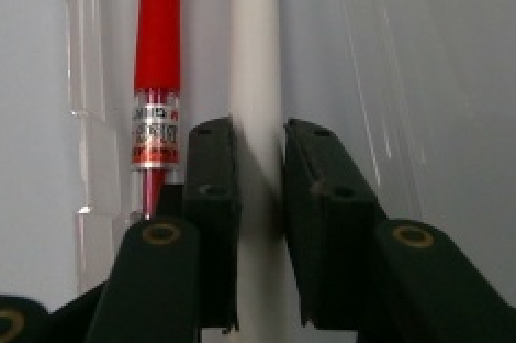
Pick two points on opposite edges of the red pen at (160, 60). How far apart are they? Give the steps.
Physical span ~ 1.0 cm
Opposite edges: (137, 60), (179, 60)
Apparent span = 179 - 137 = 42 px
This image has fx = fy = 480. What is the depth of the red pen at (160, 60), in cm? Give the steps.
Depth = focal length * physical span / apparent span = 480 * 1.0 / 42 = 11.4 cm
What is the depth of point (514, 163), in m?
0.116
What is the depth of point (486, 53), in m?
0.123
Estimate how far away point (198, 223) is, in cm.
7.0
